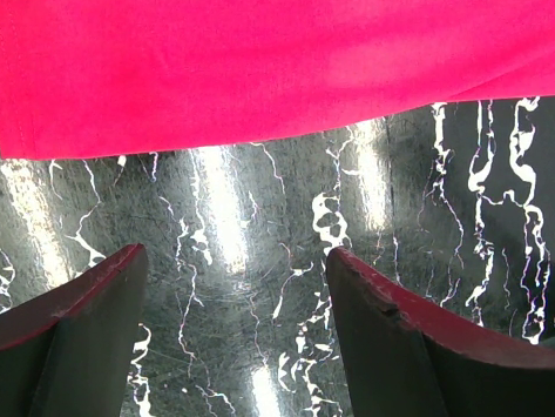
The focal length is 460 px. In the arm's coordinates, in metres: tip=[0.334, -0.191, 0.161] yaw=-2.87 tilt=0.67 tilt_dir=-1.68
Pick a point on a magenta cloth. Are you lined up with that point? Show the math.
Magenta cloth: pixel (132, 32)
Spot straight below the gripper: (171, 171)
Gap right in the picture ≈ -0.022 m
Gap up in the picture ≈ 0.081 m
Picture right, in the arm's axes = (cos(yaw), sin(yaw)) = (cos(-2.87), sin(-2.87)) = (-0.963, -0.268)
Picture up, in the arm's axes = (-sin(yaw), cos(yaw)) = (0.268, -0.963)
Move = gap right * picture right + gap up * picture up = -0.022 * (-0.963, -0.268) + 0.081 * (0.268, -0.963) = (0.043, -0.072) m
Goal = tip + move = (0.334, -0.191) + (0.043, -0.072) = (0.377, -0.263) m
Distance to move = sqrt(0.043^2 + (-0.072)^2) = 0.084 m
Lined up (within 0.02 m)? 0.084 >= 0.02, so no
